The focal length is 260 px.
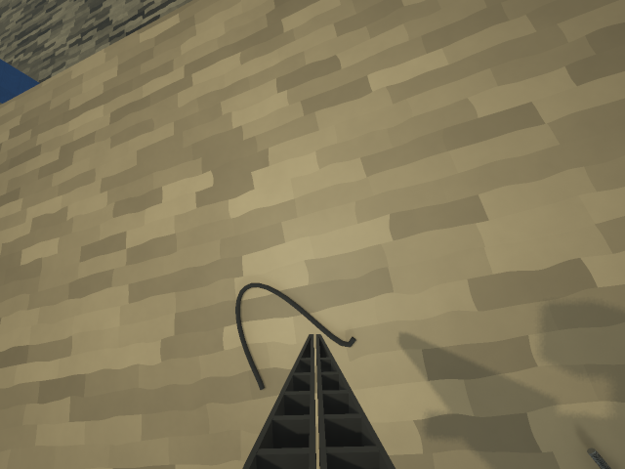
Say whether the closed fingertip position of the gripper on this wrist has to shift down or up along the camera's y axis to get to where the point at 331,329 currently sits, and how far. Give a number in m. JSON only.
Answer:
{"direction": "down", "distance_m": 0.041}

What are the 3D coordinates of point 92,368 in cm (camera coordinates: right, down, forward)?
(-29.5, 18.0, 35.4)

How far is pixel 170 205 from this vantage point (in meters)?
0.382

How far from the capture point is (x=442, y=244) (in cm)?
26.3

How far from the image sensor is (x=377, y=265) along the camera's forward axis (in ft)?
0.908

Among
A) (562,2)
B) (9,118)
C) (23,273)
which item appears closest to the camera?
(562,2)

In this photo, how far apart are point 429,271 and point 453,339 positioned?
0.211 feet

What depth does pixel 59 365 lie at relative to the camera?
0.372m

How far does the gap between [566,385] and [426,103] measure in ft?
0.972

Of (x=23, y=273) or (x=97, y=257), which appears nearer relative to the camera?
(x=97, y=257)

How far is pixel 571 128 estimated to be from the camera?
25.4 centimetres

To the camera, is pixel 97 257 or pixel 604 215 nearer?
pixel 604 215

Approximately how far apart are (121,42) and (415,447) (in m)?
0.790

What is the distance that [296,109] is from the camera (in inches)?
14.02

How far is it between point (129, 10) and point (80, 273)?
99.57 inches

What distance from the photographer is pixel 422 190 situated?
0.281 metres

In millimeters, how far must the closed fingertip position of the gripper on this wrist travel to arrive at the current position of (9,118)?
862

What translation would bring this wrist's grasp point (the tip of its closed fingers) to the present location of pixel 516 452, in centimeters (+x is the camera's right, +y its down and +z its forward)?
(16.1, 11.6, 6.7)

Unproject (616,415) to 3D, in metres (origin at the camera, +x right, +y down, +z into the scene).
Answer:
(0.230, 0.137, 0.199)

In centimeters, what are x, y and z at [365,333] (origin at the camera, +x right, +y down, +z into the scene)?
(5.3, 9.9, 26.4)

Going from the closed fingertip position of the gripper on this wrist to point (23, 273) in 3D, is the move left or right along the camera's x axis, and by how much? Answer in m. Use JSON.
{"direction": "left", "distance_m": 0.486}

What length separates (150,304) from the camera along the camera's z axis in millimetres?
351

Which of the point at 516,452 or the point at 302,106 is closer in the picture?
the point at 516,452

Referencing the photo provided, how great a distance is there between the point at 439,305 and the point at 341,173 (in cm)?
17.6

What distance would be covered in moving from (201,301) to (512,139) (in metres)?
0.390

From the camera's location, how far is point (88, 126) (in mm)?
488

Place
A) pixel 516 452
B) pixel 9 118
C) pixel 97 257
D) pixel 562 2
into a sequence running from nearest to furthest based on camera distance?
pixel 516 452, pixel 562 2, pixel 97 257, pixel 9 118
